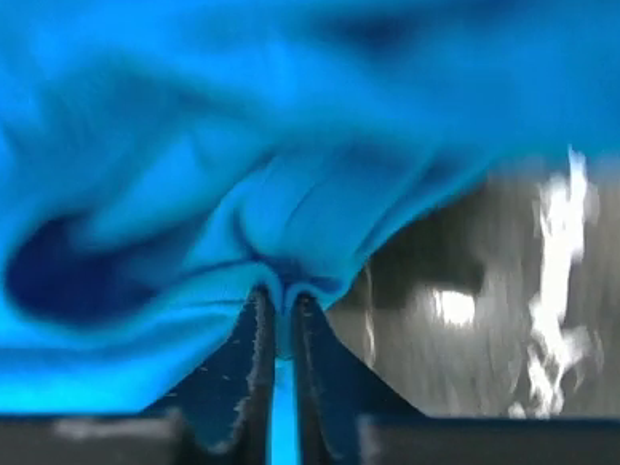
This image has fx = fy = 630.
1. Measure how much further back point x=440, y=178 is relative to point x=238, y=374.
About 40mm.
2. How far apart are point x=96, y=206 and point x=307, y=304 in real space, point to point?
About 55mm.
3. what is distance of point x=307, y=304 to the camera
About 137mm.
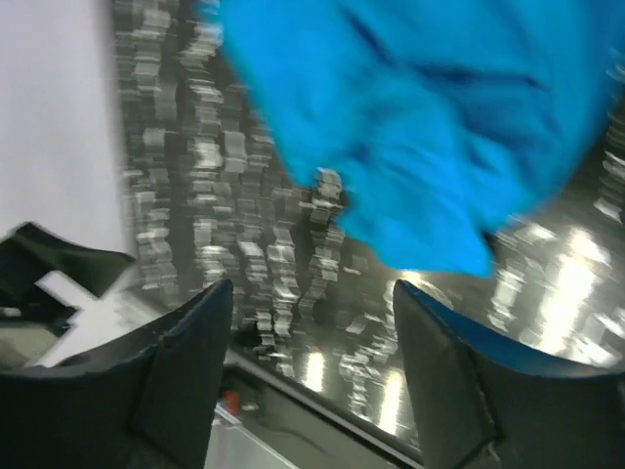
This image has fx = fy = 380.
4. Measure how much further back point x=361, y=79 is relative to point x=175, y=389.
About 238mm.
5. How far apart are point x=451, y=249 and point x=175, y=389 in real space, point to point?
About 280mm.
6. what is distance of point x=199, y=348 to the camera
About 107mm.
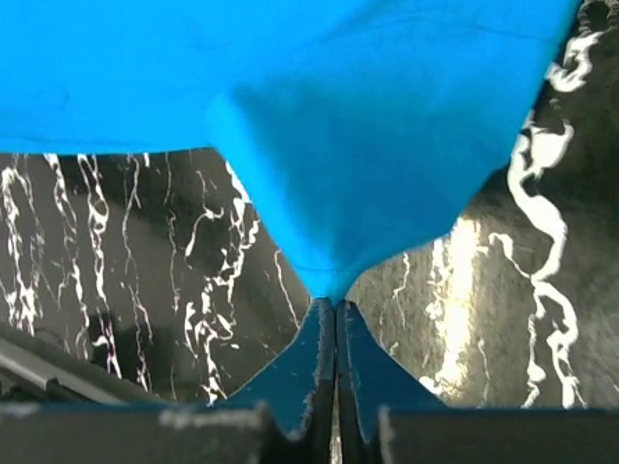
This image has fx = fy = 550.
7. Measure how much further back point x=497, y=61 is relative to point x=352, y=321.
About 89mm.
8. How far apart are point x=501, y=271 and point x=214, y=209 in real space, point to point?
About 182mm.
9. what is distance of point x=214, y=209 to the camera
About 344mm.
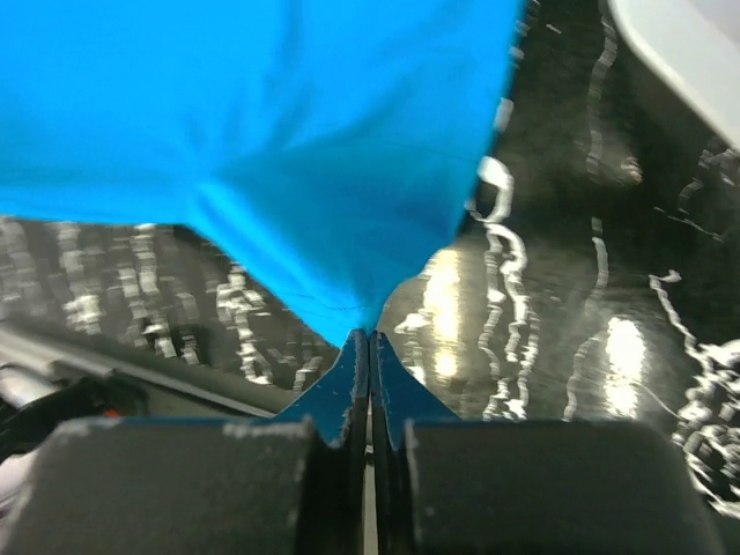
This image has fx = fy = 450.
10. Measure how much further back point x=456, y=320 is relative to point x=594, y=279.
About 46mm.
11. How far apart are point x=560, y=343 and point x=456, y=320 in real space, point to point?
About 61mm.
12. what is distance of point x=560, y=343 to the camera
About 249mm.
